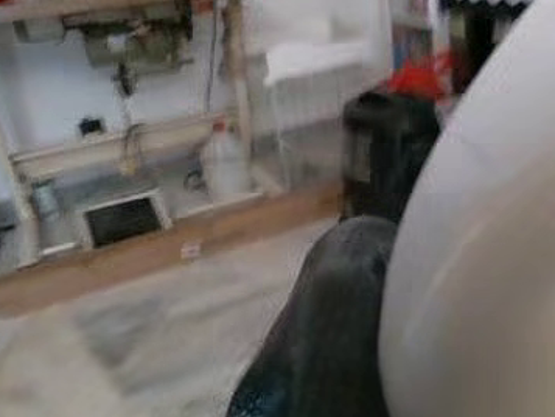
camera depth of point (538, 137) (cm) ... 7
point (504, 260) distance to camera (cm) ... 7
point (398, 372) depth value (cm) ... 6
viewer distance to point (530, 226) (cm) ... 7
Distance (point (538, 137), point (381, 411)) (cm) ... 3
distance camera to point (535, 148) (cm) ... 7
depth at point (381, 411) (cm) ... 6
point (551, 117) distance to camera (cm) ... 7
